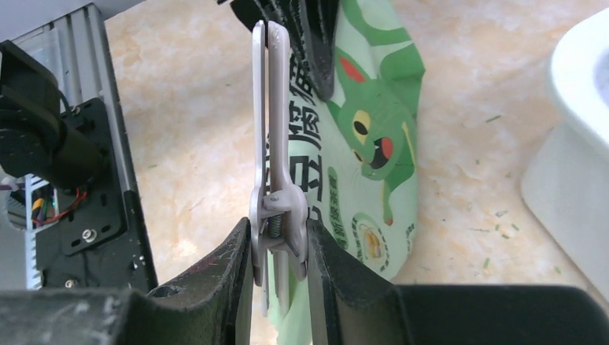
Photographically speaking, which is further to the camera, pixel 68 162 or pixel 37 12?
pixel 37 12

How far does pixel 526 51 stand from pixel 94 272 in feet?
1.633

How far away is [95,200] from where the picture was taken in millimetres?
363

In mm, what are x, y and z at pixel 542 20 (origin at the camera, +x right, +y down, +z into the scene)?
(255, -163, 371)

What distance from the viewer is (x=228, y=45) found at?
440 mm

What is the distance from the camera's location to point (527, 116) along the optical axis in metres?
0.328

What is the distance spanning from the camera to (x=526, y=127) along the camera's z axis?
324 millimetres

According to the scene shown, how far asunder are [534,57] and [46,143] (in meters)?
0.480

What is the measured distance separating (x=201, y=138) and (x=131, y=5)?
13.46 inches

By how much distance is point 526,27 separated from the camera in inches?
14.58

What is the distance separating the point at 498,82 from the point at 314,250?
1.080 feet

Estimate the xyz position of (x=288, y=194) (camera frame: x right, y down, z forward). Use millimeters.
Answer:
(-7, 9, 136)

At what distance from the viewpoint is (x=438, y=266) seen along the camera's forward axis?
11.22 inches

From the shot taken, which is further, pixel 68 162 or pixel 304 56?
pixel 68 162

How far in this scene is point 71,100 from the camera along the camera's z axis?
449 mm

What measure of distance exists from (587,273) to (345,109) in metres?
0.220

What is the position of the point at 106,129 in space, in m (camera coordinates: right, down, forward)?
(-0.241, -0.052, 0.406)

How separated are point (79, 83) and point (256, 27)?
0.462 metres

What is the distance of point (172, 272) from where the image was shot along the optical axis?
12.74 inches

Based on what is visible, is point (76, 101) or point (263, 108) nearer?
point (263, 108)

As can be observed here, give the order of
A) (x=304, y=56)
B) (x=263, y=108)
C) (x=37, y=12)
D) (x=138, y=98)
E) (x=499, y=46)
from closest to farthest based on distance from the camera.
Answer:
(x=263, y=108)
(x=304, y=56)
(x=499, y=46)
(x=138, y=98)
(x=37, y=12)

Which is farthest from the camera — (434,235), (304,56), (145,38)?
(145,38)

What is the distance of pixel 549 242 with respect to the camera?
0.912ft
